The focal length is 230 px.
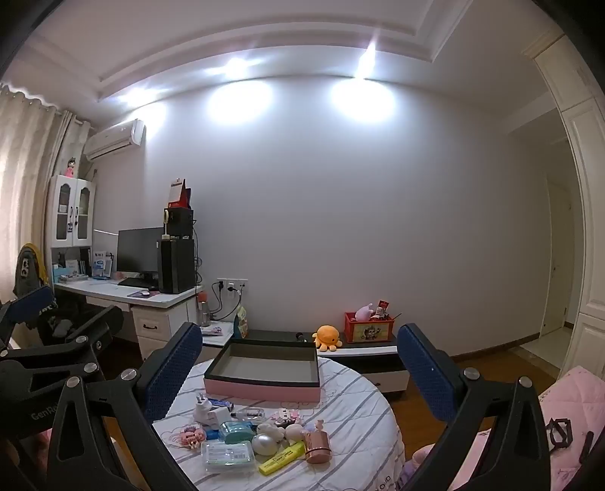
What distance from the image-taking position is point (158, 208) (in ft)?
5.498

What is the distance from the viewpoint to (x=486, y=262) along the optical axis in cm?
160.3

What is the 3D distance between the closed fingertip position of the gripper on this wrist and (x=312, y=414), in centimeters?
41.2

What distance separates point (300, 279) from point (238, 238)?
544 millimetres

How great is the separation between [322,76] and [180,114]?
51.92 inches

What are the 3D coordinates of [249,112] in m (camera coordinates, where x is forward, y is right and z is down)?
(1.613, -0.395, -1.197)

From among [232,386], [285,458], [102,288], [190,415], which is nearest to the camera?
[285,458]

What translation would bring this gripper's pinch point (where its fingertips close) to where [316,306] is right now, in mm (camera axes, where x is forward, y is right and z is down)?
(1537, 134, 312)

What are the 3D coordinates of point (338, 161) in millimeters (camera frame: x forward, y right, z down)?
(1611, 304, -726)

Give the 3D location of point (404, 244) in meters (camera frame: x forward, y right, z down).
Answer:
(1.625, 0.799, -0.107)

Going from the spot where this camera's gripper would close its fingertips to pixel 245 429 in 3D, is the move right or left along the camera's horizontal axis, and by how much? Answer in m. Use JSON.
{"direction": "left", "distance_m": 0.093}

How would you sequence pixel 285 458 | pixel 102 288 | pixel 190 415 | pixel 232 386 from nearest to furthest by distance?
1. pixel 285 458
2. pixel 190 415
3. pixel 232 386
4. pixel 102 288

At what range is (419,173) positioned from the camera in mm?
1594

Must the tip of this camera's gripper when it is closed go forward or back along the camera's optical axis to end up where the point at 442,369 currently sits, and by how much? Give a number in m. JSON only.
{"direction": "back", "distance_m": 0.059}

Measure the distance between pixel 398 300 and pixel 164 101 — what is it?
281.5 cm

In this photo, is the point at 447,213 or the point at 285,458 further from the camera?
the point at 447,213

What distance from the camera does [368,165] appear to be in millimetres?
1605

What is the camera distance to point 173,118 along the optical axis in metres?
1.637

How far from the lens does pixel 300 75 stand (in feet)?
5.181

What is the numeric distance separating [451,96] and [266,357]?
2.664 meters

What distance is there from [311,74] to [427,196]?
56.62 inches

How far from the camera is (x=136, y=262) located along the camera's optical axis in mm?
1535

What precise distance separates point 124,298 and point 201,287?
2.030ft

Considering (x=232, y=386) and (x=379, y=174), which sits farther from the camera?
(x=379, y=174)

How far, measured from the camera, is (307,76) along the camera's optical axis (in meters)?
1.578

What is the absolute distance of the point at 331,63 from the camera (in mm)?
1406

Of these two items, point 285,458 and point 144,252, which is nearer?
point 285,458
